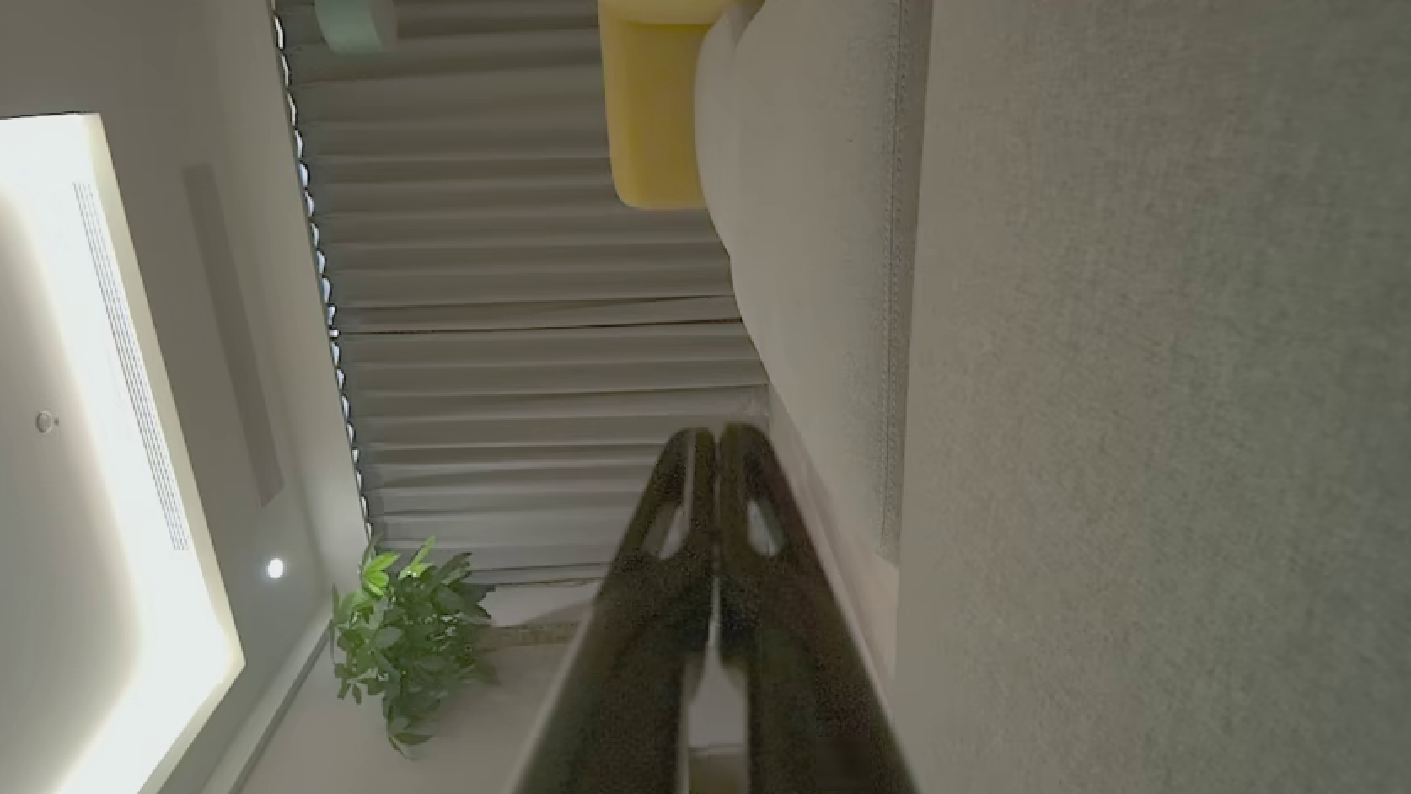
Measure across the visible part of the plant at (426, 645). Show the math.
True size ≈ 55.6 cm
Opposite edges: (336, 653), (478, 642)
Size in the image = √((478 - 336)² + (653 - 642)²) = 142 px
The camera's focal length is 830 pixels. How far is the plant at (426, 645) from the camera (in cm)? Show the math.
Distance = focal length · true size / size in the image = 830 · 55.6 / 142 = 325.0 cm
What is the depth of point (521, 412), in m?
3.958
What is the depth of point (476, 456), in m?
4.021
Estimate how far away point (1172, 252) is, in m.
0.176
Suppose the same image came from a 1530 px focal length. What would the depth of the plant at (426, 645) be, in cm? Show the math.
Distance = focal length · true size / size in the image = 1530 · 55.6 / 142 = 599.1 cm
